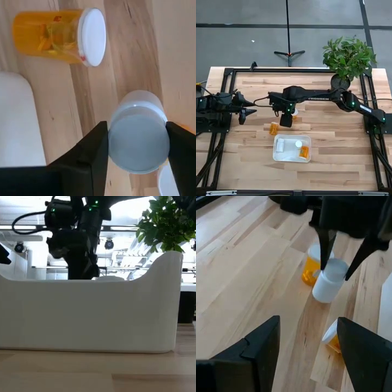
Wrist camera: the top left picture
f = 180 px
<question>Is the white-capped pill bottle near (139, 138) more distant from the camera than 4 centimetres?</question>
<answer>Yes.</answer>
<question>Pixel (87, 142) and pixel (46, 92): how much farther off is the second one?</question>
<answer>12.2 centimetres.</answer>
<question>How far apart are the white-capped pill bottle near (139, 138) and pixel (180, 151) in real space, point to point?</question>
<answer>2.7 centimetres.</answer>
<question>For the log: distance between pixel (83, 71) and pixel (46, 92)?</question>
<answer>4.9 centimetres.</answer>
